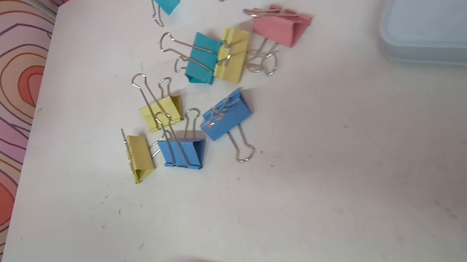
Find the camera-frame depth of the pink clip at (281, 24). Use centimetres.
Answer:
~26.0 centimetres
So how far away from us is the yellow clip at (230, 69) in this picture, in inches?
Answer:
~11.3 inches
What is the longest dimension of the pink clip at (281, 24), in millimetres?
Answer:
~55 millimetres
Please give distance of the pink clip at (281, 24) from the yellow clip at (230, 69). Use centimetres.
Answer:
~6.6 centimetres
